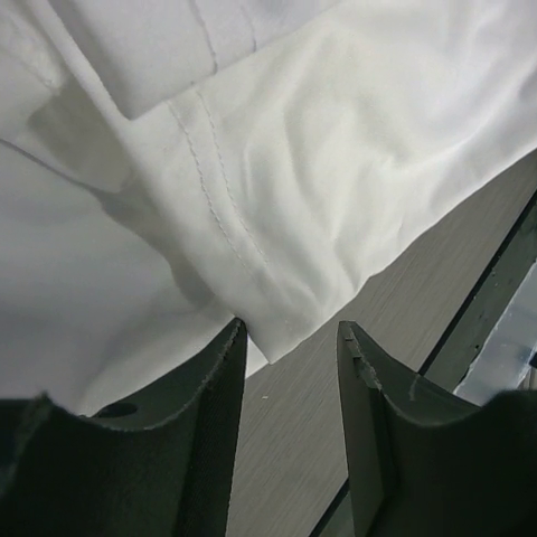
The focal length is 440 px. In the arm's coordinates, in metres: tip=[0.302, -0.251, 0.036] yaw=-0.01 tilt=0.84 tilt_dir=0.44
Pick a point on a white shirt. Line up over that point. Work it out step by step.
White shirt: pixel (316, 169)
Where the gripper would land: (293, 324)
Gap right in the picture ~ 0.017 m
Gap up in the picture ~ 0.048 m
Picture right, in the arm's axes = (cos(yaw), sin(yaw)) = (cos(-0.01), sin(-0.01)) = (1.000, -0.010)
Picture up, in the arm's axes = (-sin(yaw), cos(yaw)) = (0.010, 1.000)
Move = gap right * picture right + gap up * picture up = 0.017 * (1.000, -0.010) + 0.048 * (0.010, 1.000) = (0.017, 0.048) m
Target = tip + move = (0.302, -0.251) + (0.017, 0.048) = (0.319, -0.203) m
Distance to move = sqrt(0.017**2 + 0.048**2) = 0.051 m
Lined up already (within 0.02 m)? 0.051 >= 0.02, so no
